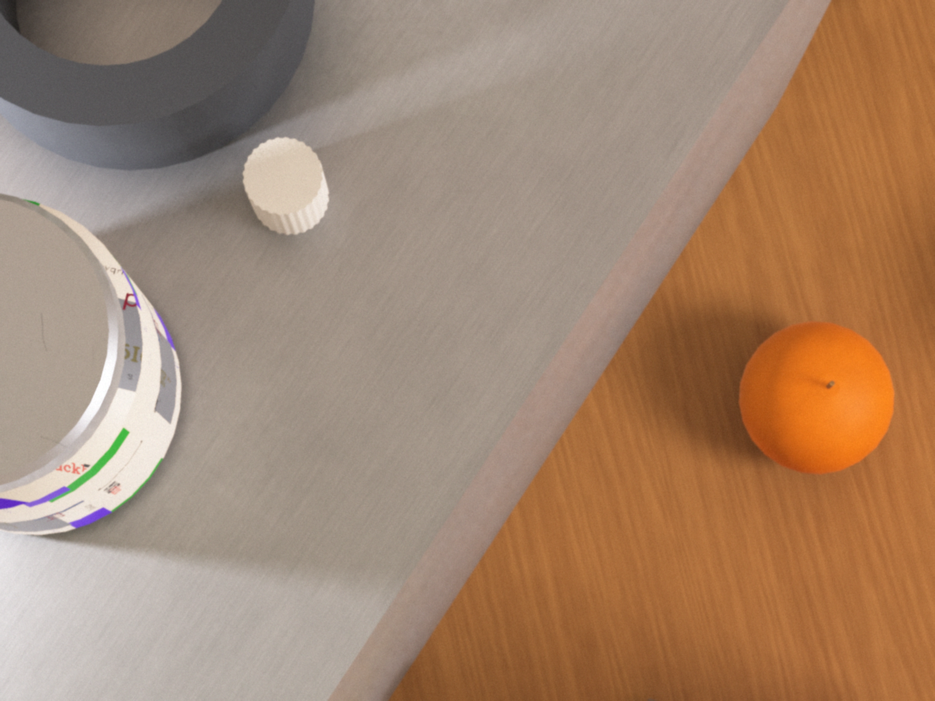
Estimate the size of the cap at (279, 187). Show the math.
Actual span ≈ 2.3 cm
Opposite edges: (247, 196), (323, 175)
Span in the image = √((323 - 247)² + (196 - 175)²) = 79 px
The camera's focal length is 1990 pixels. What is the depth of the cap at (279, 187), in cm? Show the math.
Distance from the camera = focal length × actual span / span in the image = 1990 × 2.3 / 79 = 57.9 cm
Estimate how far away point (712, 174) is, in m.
0.85
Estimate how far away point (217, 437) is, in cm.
60.3
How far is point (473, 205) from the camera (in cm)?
61.6
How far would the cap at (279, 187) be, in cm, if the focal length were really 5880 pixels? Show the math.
Distance from the camera = focal length × actual span / span in the image = 5880 × 2.3 / 79 = 171.2 cm
